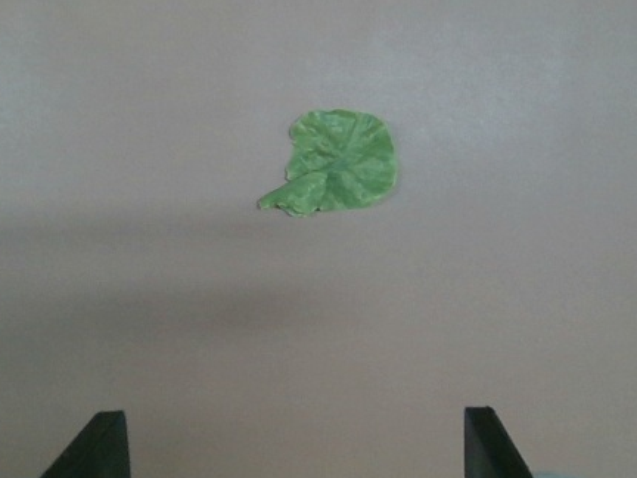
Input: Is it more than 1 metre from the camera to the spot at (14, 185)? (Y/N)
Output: N.
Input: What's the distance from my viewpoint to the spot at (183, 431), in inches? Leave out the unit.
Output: 24.8
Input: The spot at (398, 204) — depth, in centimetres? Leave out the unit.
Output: 58.8
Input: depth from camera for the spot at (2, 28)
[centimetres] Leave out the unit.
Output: 57.2
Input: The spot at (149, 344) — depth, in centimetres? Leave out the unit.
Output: 61.7
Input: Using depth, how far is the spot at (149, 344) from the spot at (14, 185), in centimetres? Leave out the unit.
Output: 21.7
